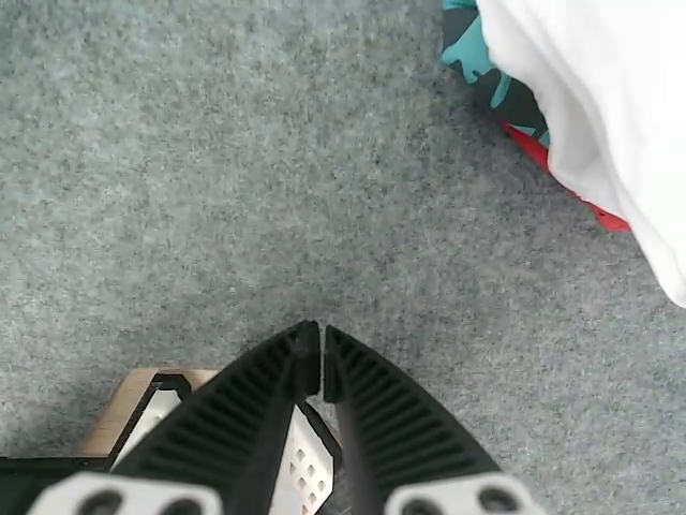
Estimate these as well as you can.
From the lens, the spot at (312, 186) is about 21 centimeters away.
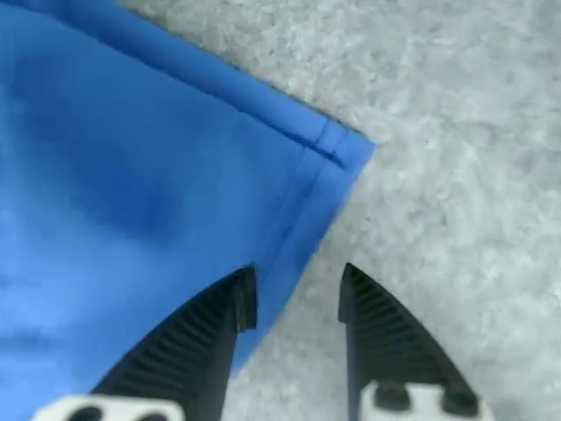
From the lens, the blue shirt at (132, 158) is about 12 centimeters away.
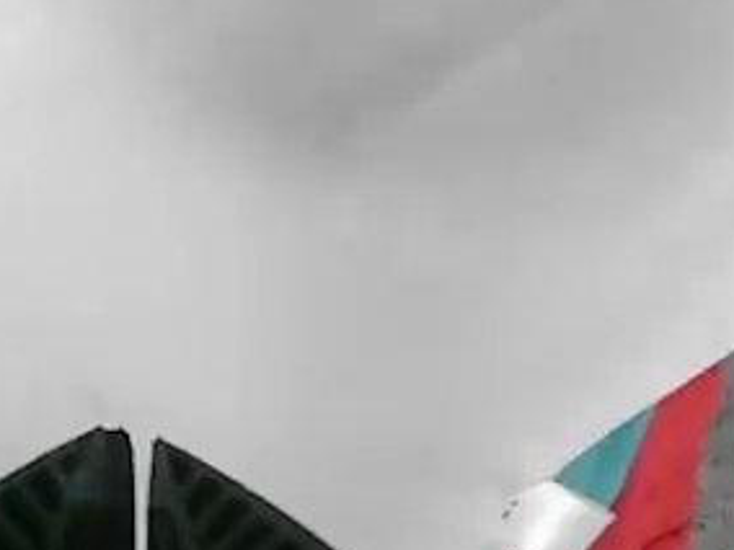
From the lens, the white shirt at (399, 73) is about 17 centimeters away.
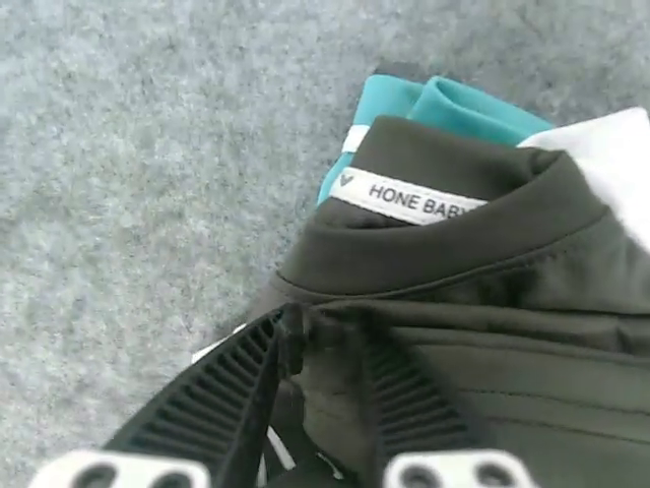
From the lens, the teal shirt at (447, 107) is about 13 centimeters away.
